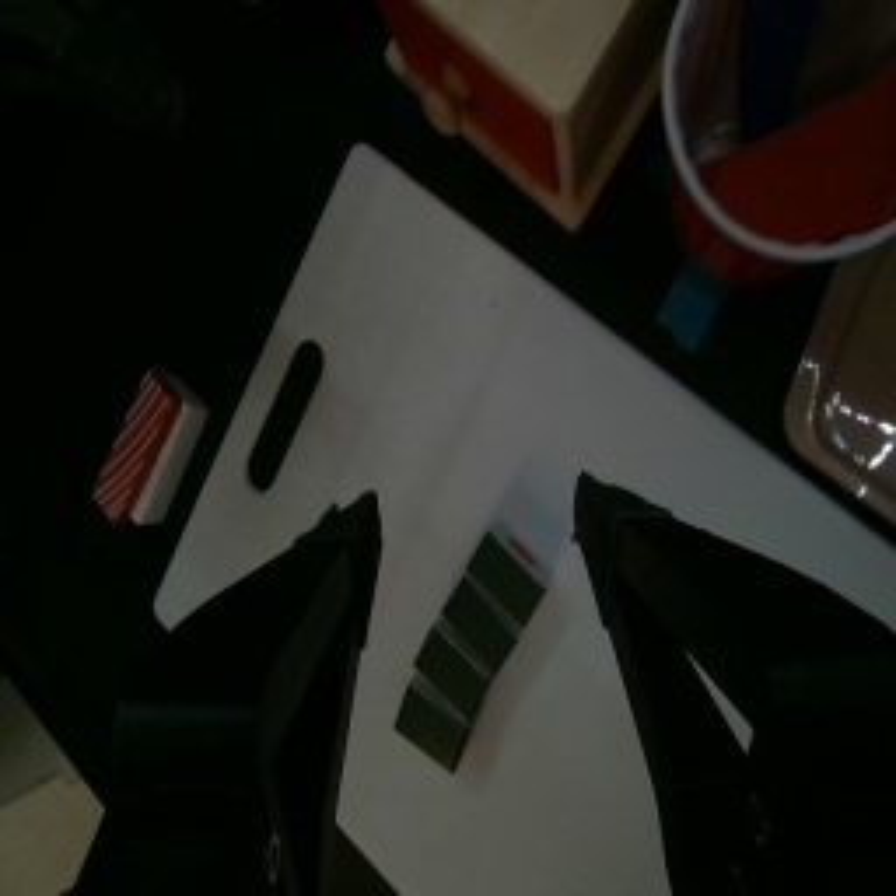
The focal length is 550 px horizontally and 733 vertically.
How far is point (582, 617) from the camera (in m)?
0.317
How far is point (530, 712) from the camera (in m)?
0.322
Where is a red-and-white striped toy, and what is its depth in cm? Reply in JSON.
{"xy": [148, 446], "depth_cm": 36.0}
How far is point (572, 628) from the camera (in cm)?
31.8
